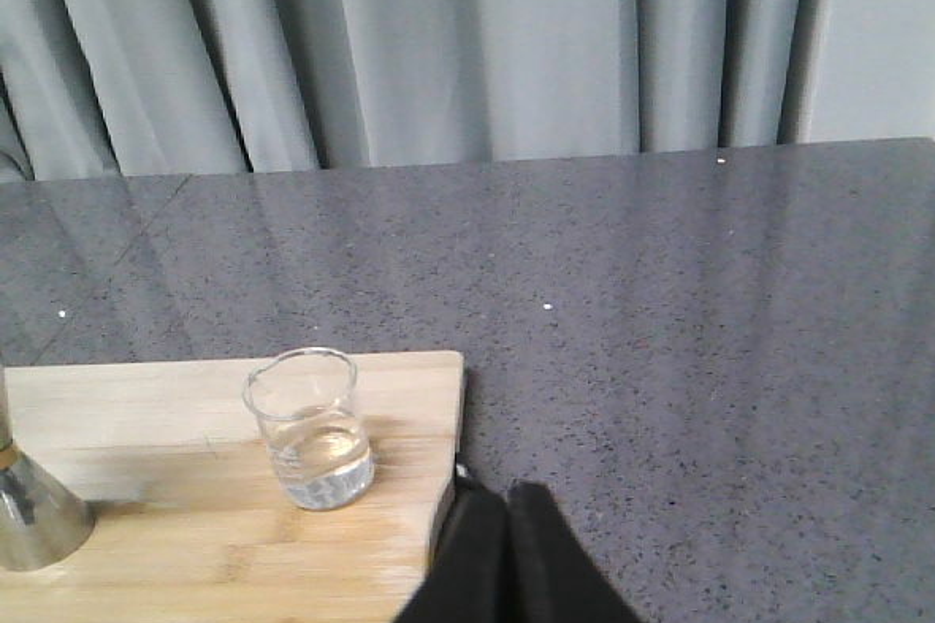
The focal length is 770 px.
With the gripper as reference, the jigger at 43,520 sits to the left.
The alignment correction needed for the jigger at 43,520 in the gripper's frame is 19.8 centimeters left and 12.1 centimeters down.
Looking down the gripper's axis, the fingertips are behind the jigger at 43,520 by 18.9 centimeters.
